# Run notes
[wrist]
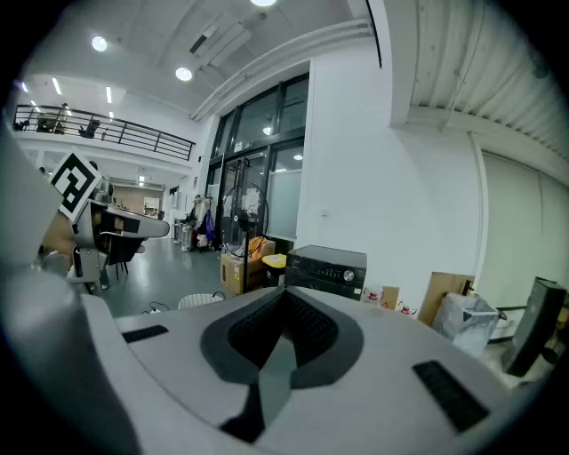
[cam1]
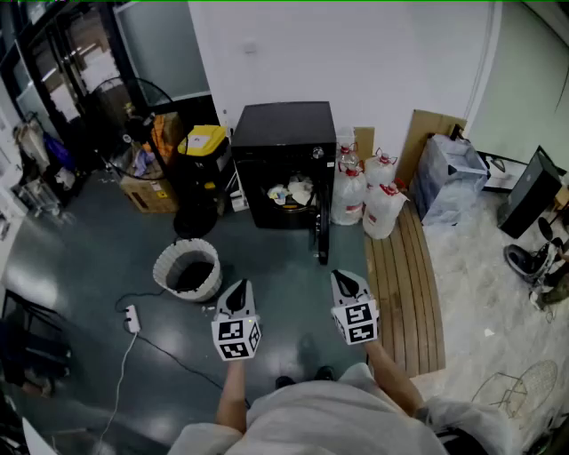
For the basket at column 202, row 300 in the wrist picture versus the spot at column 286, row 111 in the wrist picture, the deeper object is the spot at column 286, row 111 in the wrist picture.
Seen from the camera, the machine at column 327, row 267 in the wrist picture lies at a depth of 0.9 meters.
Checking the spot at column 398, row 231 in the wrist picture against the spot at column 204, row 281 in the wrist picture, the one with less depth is the spot at column 398, row 231 in the wrist picture.
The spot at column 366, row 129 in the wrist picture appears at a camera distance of 1.3 meters.
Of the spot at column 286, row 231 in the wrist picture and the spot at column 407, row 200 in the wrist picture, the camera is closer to the spot at column 407, row 200 in the wrist picture.
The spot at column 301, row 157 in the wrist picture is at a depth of 2.3 meters.
